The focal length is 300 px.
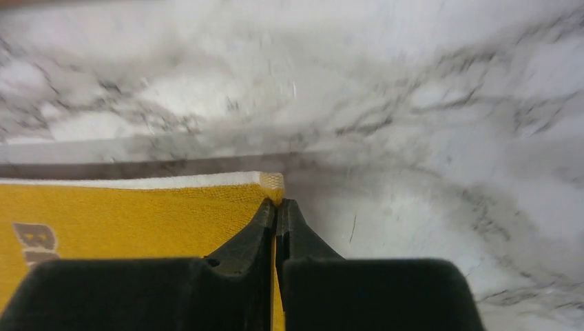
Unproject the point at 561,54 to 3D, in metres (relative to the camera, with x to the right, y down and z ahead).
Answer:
(0.126, -0.053, 0.139)

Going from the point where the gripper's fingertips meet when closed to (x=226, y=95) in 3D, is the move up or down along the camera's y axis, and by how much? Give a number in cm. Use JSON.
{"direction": "up", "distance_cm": 6.0}

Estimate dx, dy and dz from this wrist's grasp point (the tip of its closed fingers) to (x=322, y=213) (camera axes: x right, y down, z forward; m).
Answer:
(0.024, 0.010, 0.034)

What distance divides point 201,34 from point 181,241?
0.131 m

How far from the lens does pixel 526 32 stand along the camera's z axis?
0.456ft

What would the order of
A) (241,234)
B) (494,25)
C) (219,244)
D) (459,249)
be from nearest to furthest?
(241,234) → (494,25) → (459,249) → (219,244)

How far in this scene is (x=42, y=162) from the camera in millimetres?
211

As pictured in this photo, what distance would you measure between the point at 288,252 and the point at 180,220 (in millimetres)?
133

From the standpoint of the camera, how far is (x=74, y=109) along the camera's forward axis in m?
0.194

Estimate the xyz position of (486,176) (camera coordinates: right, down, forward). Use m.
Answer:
(0.104, 0.005, 0.160)

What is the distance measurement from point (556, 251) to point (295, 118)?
0.163 meters

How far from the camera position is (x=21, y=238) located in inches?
9.08

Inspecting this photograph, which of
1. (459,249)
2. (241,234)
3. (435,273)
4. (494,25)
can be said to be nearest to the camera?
(435,273)

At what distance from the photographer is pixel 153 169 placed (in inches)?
7.70

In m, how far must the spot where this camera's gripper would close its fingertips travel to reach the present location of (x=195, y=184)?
0.066

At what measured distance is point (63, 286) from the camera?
3.2cm

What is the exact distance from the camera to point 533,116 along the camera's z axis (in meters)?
0.148

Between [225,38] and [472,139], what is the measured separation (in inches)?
5.66

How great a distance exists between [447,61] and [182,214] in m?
0.176

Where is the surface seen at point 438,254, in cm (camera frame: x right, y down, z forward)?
(8.6, 5.2, 17.7)

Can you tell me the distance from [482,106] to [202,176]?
0.163 meters

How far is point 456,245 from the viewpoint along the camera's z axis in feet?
0.569

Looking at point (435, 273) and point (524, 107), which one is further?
point (524, 107)

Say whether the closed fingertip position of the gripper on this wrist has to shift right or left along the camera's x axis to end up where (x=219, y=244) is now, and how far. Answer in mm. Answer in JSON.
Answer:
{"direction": "left", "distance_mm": 42}

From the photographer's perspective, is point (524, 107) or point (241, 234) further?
point (524, 107)

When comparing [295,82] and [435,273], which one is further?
[295,82]

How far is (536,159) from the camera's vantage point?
0.153 m
